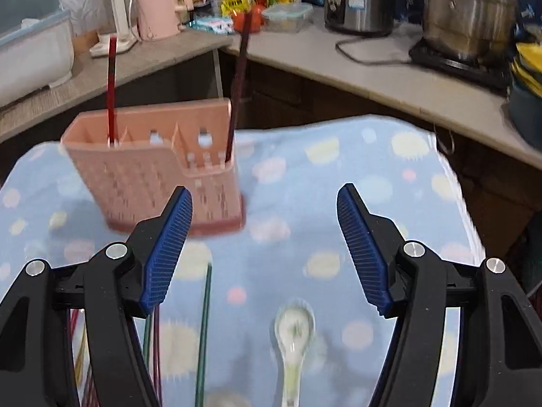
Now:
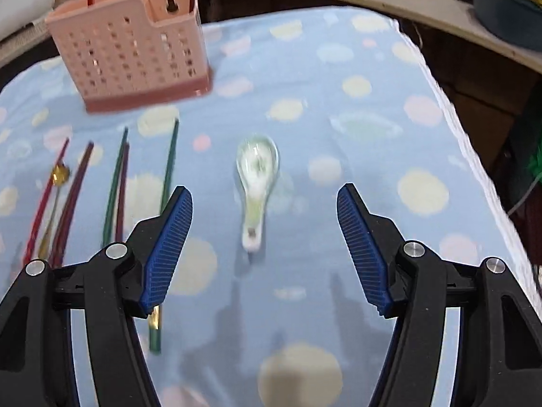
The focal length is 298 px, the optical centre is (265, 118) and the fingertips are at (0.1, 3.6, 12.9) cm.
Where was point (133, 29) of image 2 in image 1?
[164, 174]
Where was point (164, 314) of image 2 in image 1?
out of view
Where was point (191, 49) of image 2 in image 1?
[226, 193]
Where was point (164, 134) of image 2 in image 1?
[197, 280]
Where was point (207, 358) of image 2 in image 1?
out of view
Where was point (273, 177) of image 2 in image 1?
[309, 342]
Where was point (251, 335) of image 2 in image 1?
out of view
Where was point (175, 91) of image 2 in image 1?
[207, 228]
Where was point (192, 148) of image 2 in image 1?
[227, 301]
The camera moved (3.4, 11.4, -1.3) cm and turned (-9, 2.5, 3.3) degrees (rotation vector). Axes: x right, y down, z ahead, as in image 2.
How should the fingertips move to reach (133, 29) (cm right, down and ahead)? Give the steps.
Same point in image 1: (164, 174)
Lens distortion: too large to triangulate
Estimated depth ≈ 29.1 cm
Right of the camera ≈ -14.3 cm
Down from the camera ≈ -9.7 cm
From the fingertips = (right, down, depth) - fingertips = (-14.3, -9.7, 29.1) - (0.1, 3.6, 12.9) = (-14.4, -13.3, 16.2) cm
If I closed now, would that point be between the fingertips? no
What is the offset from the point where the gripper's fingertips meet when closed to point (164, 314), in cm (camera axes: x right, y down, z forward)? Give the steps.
Same point in image 1: out of view, so can't triangulate
Estimated depth ≈ 17.4 cm
Right of the camera ≈ -7.3 cm
Down from the camera ≈ 14.3 cm
From the fingertips = (right, down, depth) - fingertips = (-7.3, 14.3, 17.4) - (0.1, 3.6, 12.9) = (-7.4, 10.7, 4.5) cm
If I closed now, would that point be between the fingertips? no
